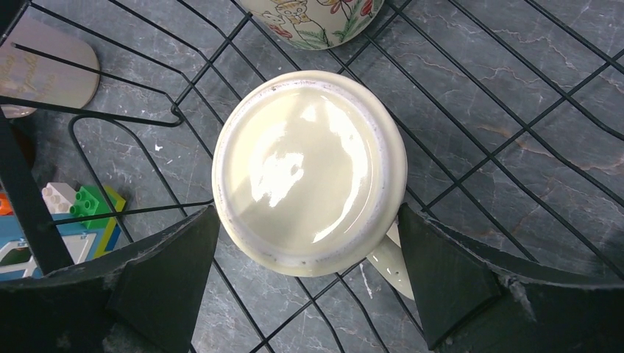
Moving the cream ceramic mug near (x=310, y=161) and the green toy block near (x=90, y=206) only sideways so that one eclipses the other as seen from the camera, which gets eclipsed, the green toy block near (x=90, y=206) or the cream ceramic mug near (x=310, y=161)?
[A] the cream ceramic mug
[B] the green toy block
B

In the camera view, does sliding the green toy block near (x=90, y=206) away from the cream ceramic mug near (x=310, y=161) mean moving it left or right?
[A] right
[B] left
B

If you stood where the camera is, facing the same way, which way, left or right, would you turn your head to look straight at the green toy block near (x=90, y=206)?
[A] right
[B] left
B

With two side-by-side cameras at this spot, which would have the smaller pixel offset between views: the green toy block near (x=90, y=206) or the cream ceramic mug near (x=310, y=161)?
[A] the green toy block
[B] the cream ceramic mug
A

